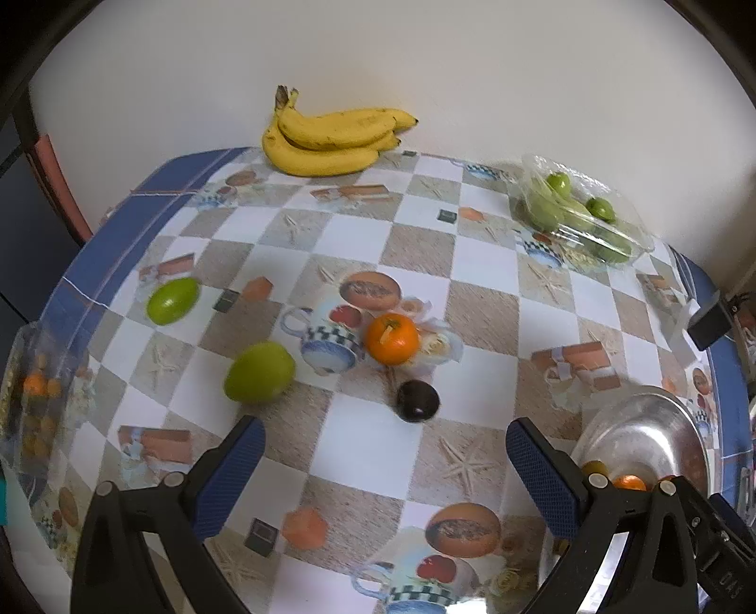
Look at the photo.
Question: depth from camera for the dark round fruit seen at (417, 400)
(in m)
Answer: Its depth is about 0.180m.

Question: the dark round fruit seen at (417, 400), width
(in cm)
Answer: I'd put it at 3.1cm.

